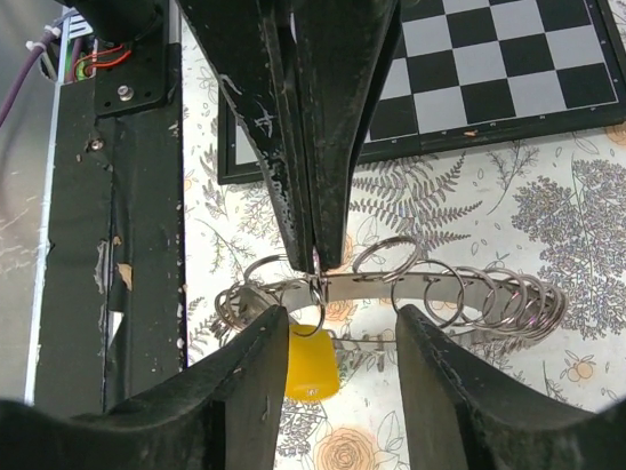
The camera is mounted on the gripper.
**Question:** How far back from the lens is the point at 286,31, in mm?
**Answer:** Depth: 100 millimetres.

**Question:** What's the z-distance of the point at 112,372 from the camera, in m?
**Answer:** It's about 0.375 metres away.

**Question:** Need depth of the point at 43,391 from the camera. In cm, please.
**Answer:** The camera is 38.0 centimetres from the point at 43,391.

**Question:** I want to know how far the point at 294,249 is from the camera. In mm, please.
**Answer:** Maybe 138 millimetres.

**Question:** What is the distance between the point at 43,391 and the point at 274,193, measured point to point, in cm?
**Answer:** Just about 34.5 centimetres.

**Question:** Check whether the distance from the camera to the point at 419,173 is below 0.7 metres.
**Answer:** Yes.

